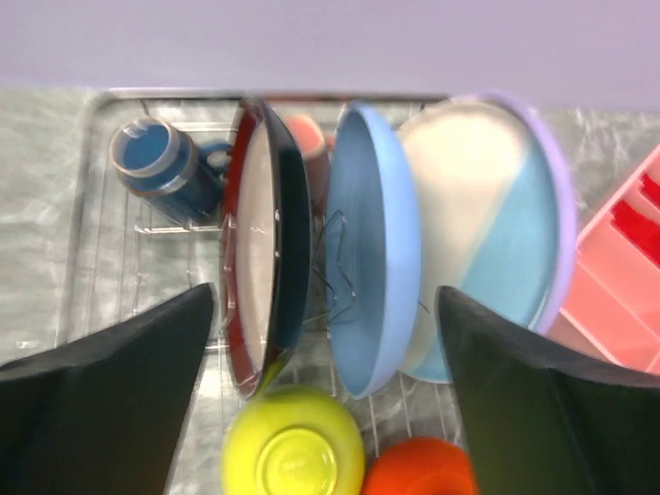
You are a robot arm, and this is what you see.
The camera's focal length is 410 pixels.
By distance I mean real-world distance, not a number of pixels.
### how far point (371, 460) from point (25, 286)
Reply in plain English.
Around 34.2cm.

### Please estimate how far point (84, 164) lies from point (562, 293). Reply in plain English.
~43.8cm

### Does point (178, 394) or point (562, 293) sit farther from the camera? Reply in plain English.
That's point (562, 293).

